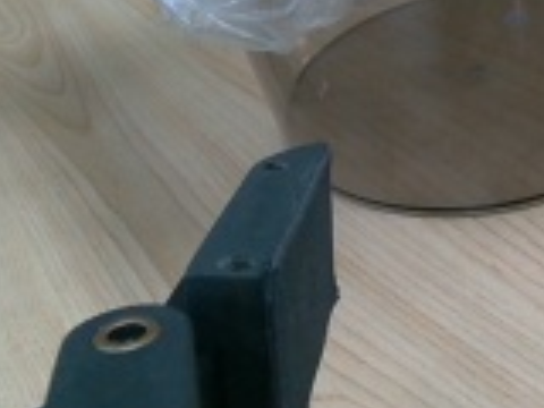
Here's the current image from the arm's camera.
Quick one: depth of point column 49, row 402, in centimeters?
6.5
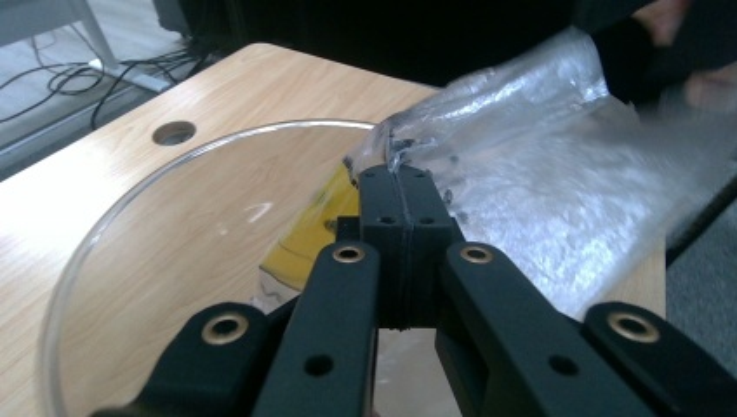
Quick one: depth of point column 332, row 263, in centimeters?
7.2
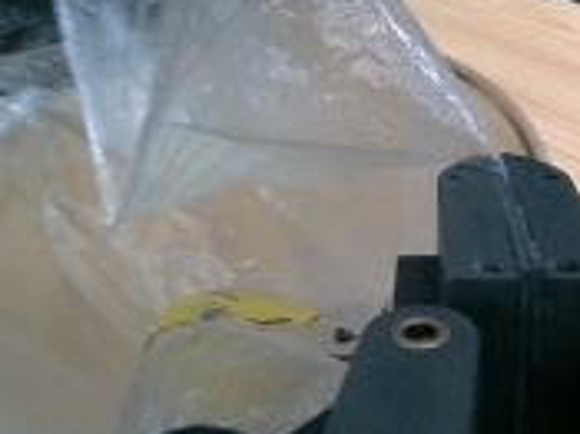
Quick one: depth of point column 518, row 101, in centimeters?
45.0
